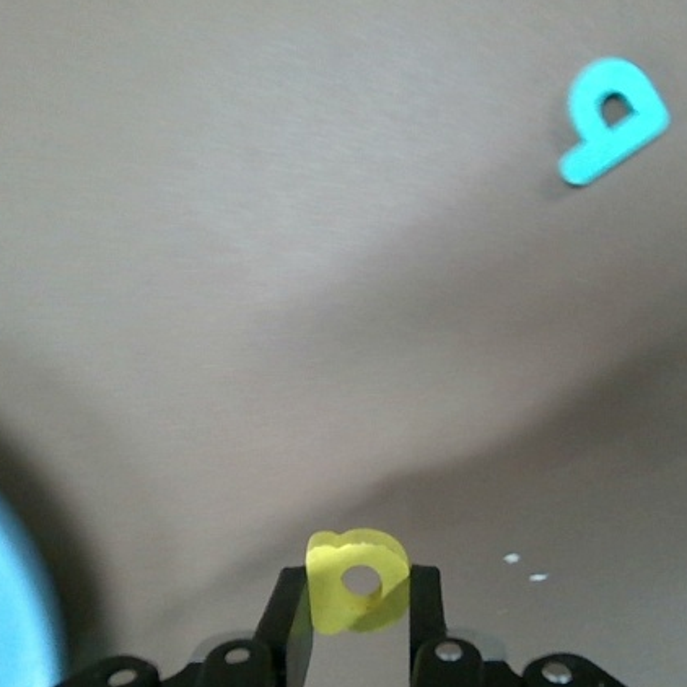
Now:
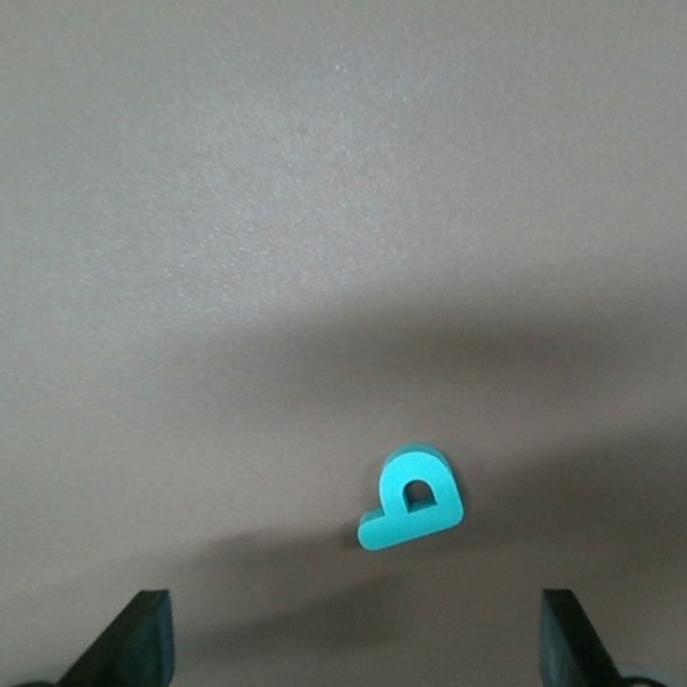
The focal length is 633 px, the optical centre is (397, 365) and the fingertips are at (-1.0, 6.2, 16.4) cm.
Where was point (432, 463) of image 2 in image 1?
[620, 69]
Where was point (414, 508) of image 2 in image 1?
[615, 126]
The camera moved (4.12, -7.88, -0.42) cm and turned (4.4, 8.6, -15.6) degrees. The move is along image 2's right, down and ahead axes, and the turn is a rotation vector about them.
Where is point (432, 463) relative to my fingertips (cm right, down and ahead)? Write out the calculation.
Match in image 1: (620, 69)
Lens distortion: small
Without the rotation = (620, 69) rotated by (-4.4, -8.6, 15.6) degrees = (573, 190)
Parallax in y = 190 - 463 = -273 px
Pixels from centre = 190 - 365 = -175 px
Depth = (focal length * move down - pixels from centre * move ahead) / parallax = (633 * (-7.88) - (-175) * (-0.42)) / (-273) = (-4988.04 - 73.5) / (-273) = -5061.54 / (-273) = 18.5 cm
Right of the camera = (x - centre x) * depth / focal length = (432 - 397) * 18.5 / 633 = 1.0 cm
Down from the camera = (y - centre y) * depth / focal length = (463 - 365) * 18.5 / 633 = 2.9 cm
From the fingertips = (right, down, depth) - fingertips = (1.0, 2.9, 18.5) - (-1.0, 6.2, 16.4) = (2.0, -3.3, 2.1) cm
Between the fingers? no
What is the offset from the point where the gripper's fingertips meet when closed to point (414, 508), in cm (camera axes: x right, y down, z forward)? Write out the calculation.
Match in image 1: (615, 126)
Lens distortion: small
Without the rotation = (615, 126) rotated by (-4.4, -8.6, 15.6) degrees = (556, 239)
Parallax in y = 239 - 508 = -269 px
Pixels from centre = 239 - 365 = -126 px
Depth = (focal length * move down - pixels from centre * move ahead) / parallax = (633 * (-7.88) - (-126) * (-0.42)) / (-269) = (-4988.04 - 52.92) / (-269) = -5040.96 / (-269) = 18.7 cm
Right of the camera = (x - centre x) * depth / focal length = (414 - 397) * 18.7 / 633 = 0.5 cm
Down from the camera = (y - centre y) * depth / focal length = (508 - 365) * 18.7 / 633 = 4.2 cm
From the fingertips = (right, down, depth) - fingertips = (0.5, 4.2, 18.7) - (-1.0, 6.2, 16.4) = (1.5, -2.0, 2.3) cm
Between the fingers? no
